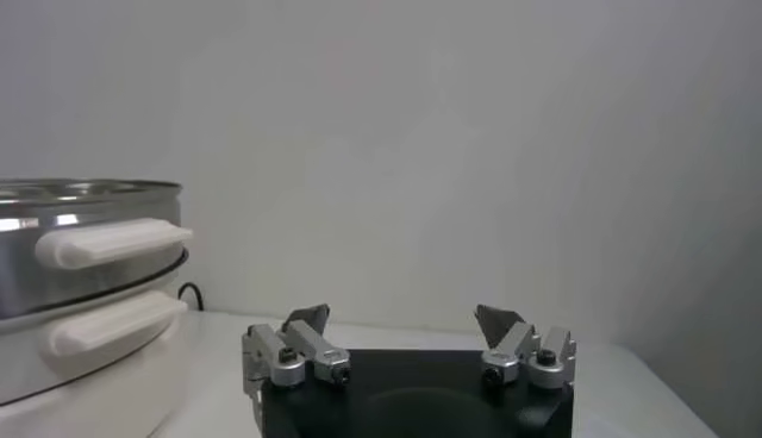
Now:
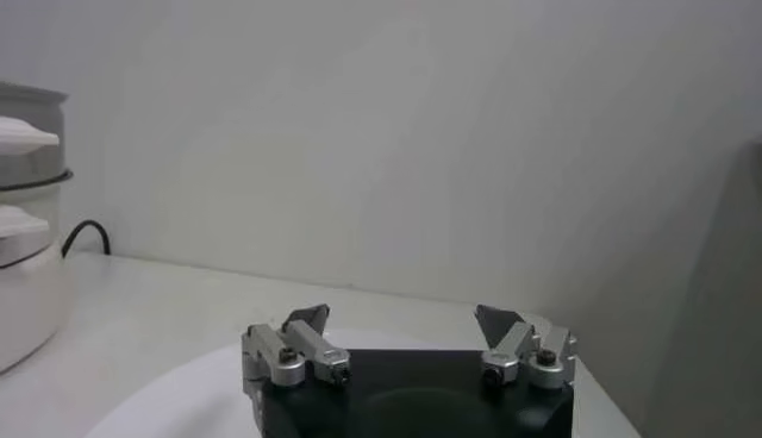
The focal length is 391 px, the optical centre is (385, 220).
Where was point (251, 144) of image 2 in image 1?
[323, 202]
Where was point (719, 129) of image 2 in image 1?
out of view
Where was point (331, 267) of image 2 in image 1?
[405, 310]
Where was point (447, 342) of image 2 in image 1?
hidden
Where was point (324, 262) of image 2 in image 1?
[397, 306]
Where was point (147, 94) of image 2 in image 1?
[229, 165]
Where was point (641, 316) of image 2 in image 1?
[732, 344]
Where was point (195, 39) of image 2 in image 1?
[269, 113]
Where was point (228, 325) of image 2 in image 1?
hidden
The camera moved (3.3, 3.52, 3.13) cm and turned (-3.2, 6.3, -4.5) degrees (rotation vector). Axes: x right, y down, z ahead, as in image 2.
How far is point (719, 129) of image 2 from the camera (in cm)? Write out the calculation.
Same point in image 1: out of view, so can't triangulate
Depth ≈ 50.2 cm
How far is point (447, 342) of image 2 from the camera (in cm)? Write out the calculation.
Same point in image 1: hidden, so can't triangulate
Depth ≈ 45.2 cm
